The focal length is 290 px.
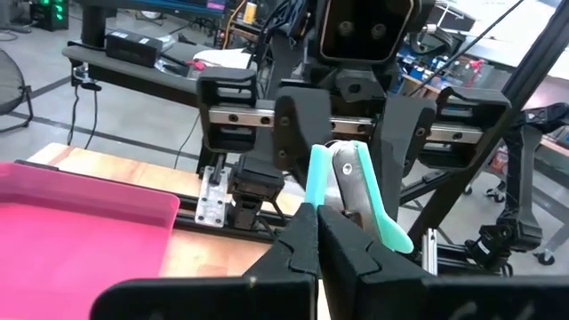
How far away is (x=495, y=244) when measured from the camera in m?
0.666

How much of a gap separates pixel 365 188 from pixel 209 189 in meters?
0.501

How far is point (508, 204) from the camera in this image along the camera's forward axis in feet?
2.223

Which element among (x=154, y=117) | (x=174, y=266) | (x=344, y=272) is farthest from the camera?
(x=154, y=117)

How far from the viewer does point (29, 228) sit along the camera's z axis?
395 mm

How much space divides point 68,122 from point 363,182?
8.418 feet

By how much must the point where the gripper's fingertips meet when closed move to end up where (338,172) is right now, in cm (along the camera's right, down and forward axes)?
(1.0, -1.5, 0.5)

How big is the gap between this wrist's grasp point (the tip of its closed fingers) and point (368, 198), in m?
0.023

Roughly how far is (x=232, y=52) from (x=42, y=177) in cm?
68.6

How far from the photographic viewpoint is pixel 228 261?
46.7 cm

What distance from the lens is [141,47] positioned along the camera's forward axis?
27.22 inches

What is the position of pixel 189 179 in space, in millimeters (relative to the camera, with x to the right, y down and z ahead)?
(-208, 34, 618)

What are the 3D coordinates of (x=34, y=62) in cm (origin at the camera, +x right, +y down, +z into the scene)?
(-241.4, -96.0, 272.6)

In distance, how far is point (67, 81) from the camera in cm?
261.1

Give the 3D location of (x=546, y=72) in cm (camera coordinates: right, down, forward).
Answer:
(39.8, -13.9, 43.7)

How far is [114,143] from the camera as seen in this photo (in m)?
2.057

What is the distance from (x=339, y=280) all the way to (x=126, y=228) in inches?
18.29

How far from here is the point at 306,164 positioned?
166 millimetres

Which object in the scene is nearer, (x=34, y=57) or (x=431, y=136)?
(x=431, y=136)

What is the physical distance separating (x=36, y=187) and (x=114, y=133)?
6.512 ft

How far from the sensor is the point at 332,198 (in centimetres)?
11.6

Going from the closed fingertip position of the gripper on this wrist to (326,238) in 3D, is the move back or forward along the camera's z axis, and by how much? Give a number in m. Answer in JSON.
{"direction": "back", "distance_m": 0.024}

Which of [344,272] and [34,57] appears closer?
[344,272]

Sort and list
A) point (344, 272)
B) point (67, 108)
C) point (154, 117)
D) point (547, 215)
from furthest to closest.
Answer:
point (547, 215) → point (154, 117) → point (67, 108) → point (344, 272)

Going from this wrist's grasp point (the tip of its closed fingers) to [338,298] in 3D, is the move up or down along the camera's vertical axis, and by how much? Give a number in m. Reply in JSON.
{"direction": "down", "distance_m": 0.018}

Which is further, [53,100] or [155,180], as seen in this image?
[53,100]

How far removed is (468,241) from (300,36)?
73.1cm
